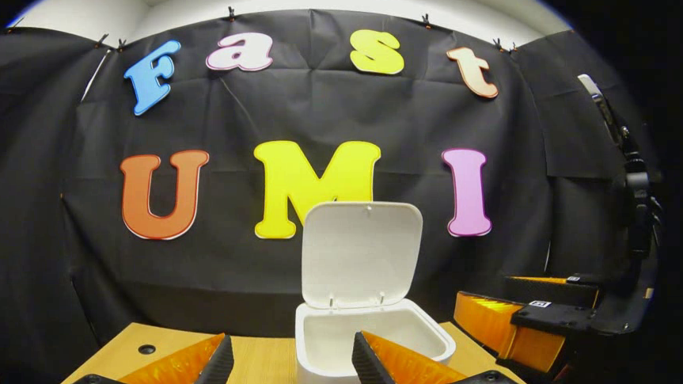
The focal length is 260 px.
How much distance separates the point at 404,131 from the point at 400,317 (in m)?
0.631

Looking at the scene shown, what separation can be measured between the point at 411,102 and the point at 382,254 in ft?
2.149

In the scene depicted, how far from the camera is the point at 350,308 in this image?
0.342 m

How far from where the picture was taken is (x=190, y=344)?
1.437 ft

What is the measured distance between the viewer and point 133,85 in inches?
23.48

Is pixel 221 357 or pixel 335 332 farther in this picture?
pixel 335 332

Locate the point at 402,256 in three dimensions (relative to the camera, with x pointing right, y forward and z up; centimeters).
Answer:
(9.6, 36.8, -10.8)

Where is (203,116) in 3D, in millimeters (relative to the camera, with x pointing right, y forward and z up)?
(-394, 653, 275)

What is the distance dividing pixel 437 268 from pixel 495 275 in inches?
9.32

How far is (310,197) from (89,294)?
86.8 cm

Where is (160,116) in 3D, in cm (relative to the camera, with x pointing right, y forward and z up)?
(-54.5, 62.0, 30.2)

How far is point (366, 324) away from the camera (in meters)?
0.334

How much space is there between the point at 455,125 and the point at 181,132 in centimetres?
85.8

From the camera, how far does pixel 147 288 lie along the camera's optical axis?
52.0cm

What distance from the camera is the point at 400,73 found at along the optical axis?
2.602ft

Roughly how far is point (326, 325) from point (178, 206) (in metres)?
0.555

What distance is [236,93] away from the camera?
0.676 m

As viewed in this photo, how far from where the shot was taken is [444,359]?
0.708 ft

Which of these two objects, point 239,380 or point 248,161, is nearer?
point 239,380

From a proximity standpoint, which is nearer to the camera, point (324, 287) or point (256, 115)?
point (324, 287)

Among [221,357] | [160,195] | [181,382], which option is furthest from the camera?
[160,195]

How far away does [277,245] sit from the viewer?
25.25 inches

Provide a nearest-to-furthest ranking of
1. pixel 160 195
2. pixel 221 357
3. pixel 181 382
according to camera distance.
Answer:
pixel 181 382 < pixel 221 357 < pixel 160 195
